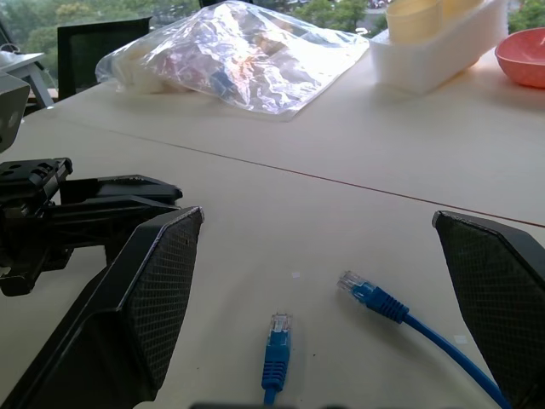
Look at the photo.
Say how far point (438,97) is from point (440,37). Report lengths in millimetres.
Point (438,97) and point (440,37) sit about 63 millimetres from each other.
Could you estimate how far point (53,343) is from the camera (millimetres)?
From the lens, point (53,343) is about 54 millimetres away.
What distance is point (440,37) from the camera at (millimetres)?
The distance between the lens and point (440,37) is 361 millimetres.
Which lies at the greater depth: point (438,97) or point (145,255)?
Of point (438,97) and point (145,255), the more distant from the viewpoint is point (438,97).
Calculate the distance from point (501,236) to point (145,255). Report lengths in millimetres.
A straight line from point (501,236) to point (145,255) would be 78 millimetres long.
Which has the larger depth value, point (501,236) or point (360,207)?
Between point (501,236) and point (360,207), the object deeper in the scene is point (360,207).
